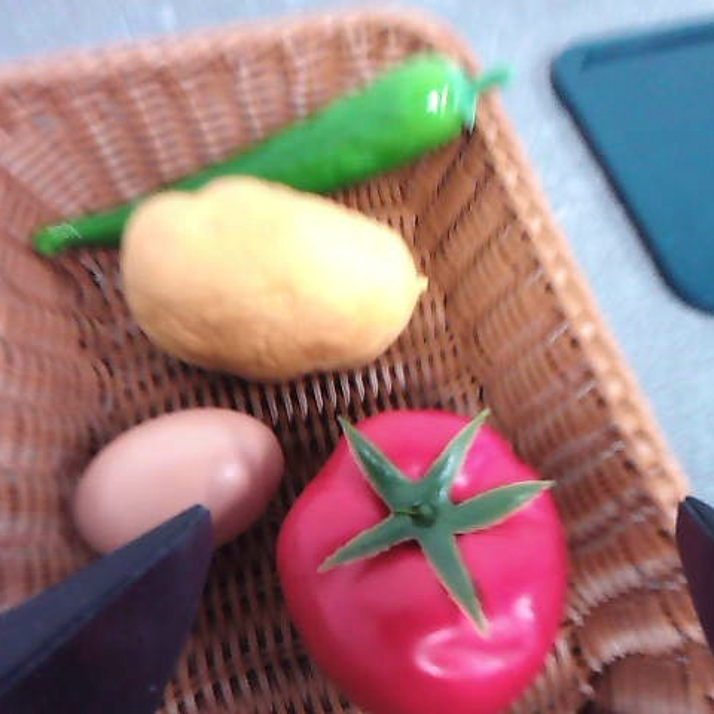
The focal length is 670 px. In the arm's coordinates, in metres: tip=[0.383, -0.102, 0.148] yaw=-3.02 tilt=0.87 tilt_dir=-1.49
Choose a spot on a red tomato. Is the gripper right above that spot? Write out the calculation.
Red tomato: at (423, 582)
Spot straight below the gripper: (443, 569)
Offset right in the picture ≈ -0.004 m
Offset up in the picture ≈ -0.002 m
Picture right, in the arm's axes = (cos(yaw), sin(yaw)) = (cos(-3.02), sin(-3.02)) = (-0.993, -0.121)
Picture up, in the arm's axes = (-sin(yaw), cos(yaw)) = (0.121, -0.993)
Move = offset right * picture right + offset up * picture up = -0.004 * (-0.993, -0.121) + (-0.002) * (0.121, -0.993) = (0.004, 0.002) m
Goal = tip + move = (0.383, -0.102) + (0.004, 0.002) = (0.387, -0.100) m
Distance to move = sqrt(0.004^2 + 0.002^2) = 0.004 m
Lined up (within 0.02 m)? 0.004 < 0.02, so yes
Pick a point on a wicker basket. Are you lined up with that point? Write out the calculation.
Wicker basket: at (557, 342)
Spot straight below the gripper: (443, 569)
Offset right in the picture ≈ 0.039 m
Offset up in the picture ≈ 0.078 m
Picture right, in the arm's axes = (cos(yaw), sin(yaw)) = (cos(-3.02), sin(-3.02)) = (-0.993, -0.121)
Picture up, in the arm's axes = (-sin(yaw), cos(yaw)) = (0.121, -0.993)
Move = offset right * picture right + offset up * picture up = 0.039 * (-0.993, -0.121) + 0.078 * (0.121, -0.993) = (-0.029, -0.082) m
Goal = tip + move = (0.383, -0.102) + (-0.029, -0.082) = (0.354, -0.184) m
Distance to move = sqrt((-0.029)^2 + (-0.082)^2) = 0.087 m
Lined up (within 0.02 m)? 0.087 >= 0.02, so no
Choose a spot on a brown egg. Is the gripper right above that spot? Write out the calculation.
Brown egg: at (174, 476)
Spot straight below the gripper: (443, 569)
Offset right in the picture ≈ -0.076 m
Offset up in the picture ≈ 0.031 m
Picture right, in the arm's axes = (cos(yaw), sin(yaw)) = (cos(-3.02), sin(-3.02)) = (-0.993, -0.121)
Picture up, in the arm's axes = (-sin(yaw), cos(yaw)) = (0.121, -0.993)
Move = offset right * picture right + offset up * picture up = -0.076 * (-0.993, -0.121) + 0.031 * (0.121, -0.993) = (0.079, -0.022) m
Goal = tip + move = (0.383, -0.102) + (0.079, -0.022) = (0.462, -0.124) m
Distance to move = sqrt(0.079^2 + (-0.022)^2) = 0.082 m
Lined up (within 0.02 m)? 0.082 >= 0.02, so no
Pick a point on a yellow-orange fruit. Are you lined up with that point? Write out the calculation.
Yellow-orange fruit: at (267, 275)
Spot straight below the gripper: (443, 569)
Offset right in the picture ≈ -0.052 m
Offset up in the picture ≈ 0.087 m
Picture right, in the arm's axes = (cos(yaw), sin(yaw)) = (cos(-3.02), sin(-3.02)) = (-0.993, -0.121)
Picture up, in the arm's axes = (-sin(yaw), cos(yaw)) = (0.121, -0.993)
Move = offset right * picture right + offset up * picture up = -0.052 * (-0.993, -0.121) + 0.087 * (0.121, -0.993) = (0.062, -0.080) m
Goal = tip + move = (0.383, -0.102) + (0.062, -0.080) = (0.445, -0.182) m
Distance to move = sqrt(0.062^2 + (-0.080)^2) = 0.101 m
Lined up (within 0.02 m)? 0.101 >= 0.02, so no
